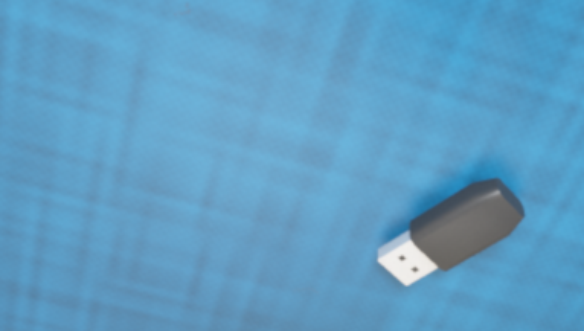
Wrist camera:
Checking the surface at (217,247) against the surface at (87,26), the farther from the camera turns out to be the surface at (217,247).
The USB stick at (453,231) is at a depth of 18.9cm.
From the viewpoint of this photo, the surface at (168,255) is 21.9cm away.
The Euclidean distance from the USB stick at (453,231) to the surface at (87,26) measures 9.7cm.
Seen from the camera, the surface at (308,180) lies at a depth of 19.7cm.
As far as I can tell, the surface at (412,81) is 17.6cm from the camera.
The distance separating the surface at (141,26) and the surface at (217,247) is roughly 6.6cm.
